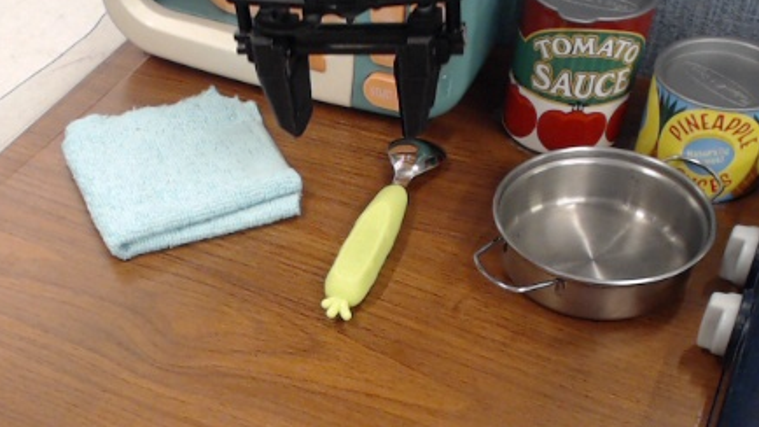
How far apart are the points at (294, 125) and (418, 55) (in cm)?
7.2
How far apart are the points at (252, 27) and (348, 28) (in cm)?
4.4
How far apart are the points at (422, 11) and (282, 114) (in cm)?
7.9
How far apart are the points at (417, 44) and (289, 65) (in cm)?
6.2
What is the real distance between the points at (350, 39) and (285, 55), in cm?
2.9
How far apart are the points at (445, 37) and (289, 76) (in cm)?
7.2
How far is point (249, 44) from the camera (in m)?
0.475
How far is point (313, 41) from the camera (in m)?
0.465
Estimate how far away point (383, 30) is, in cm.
45.7
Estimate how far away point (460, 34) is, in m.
0.450
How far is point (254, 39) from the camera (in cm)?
46.2
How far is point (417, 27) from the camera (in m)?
0.447
